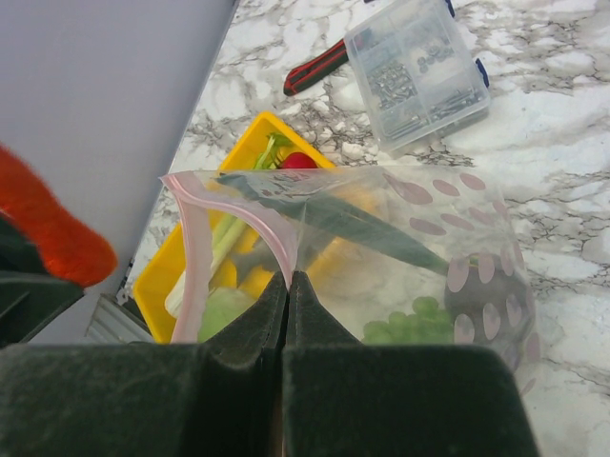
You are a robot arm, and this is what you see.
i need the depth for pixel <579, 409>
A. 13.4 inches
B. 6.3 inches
A
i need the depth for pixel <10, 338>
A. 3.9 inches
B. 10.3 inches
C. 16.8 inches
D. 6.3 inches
B
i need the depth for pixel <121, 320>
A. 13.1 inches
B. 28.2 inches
B
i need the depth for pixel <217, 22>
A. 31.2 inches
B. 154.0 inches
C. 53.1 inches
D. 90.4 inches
A
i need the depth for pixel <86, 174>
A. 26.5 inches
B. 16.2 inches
A
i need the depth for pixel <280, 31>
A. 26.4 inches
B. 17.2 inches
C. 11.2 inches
A
